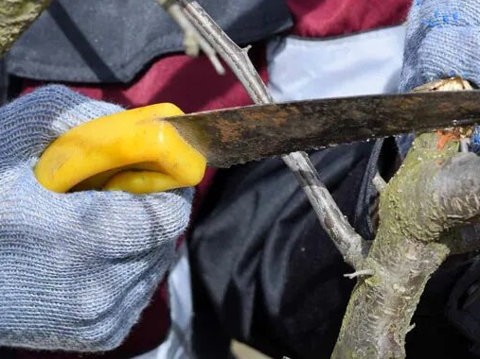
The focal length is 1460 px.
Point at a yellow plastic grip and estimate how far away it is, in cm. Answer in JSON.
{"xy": [122, 154], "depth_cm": 72.6}
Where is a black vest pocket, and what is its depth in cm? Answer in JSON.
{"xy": [142, 25], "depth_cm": 87.8}
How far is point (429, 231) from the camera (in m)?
0.668
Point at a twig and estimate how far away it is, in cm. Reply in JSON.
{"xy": [257, 94], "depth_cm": 72.9}
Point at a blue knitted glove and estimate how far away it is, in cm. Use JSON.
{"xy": [32, 242], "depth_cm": 77.2}
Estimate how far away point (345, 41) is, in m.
0.923
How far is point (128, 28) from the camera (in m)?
0.874
